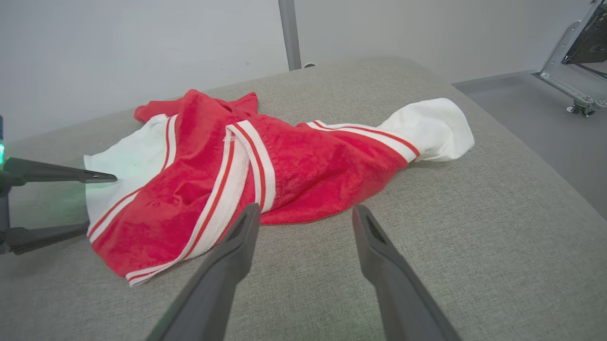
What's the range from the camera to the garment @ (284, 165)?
~7.3 inches.

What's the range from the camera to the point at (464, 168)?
~9.4 inches.

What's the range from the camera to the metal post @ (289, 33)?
~22.1 inches.

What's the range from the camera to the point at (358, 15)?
~23.5 inches.

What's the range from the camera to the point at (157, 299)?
~7.1 inches.

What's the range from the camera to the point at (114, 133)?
~12.9 inches.

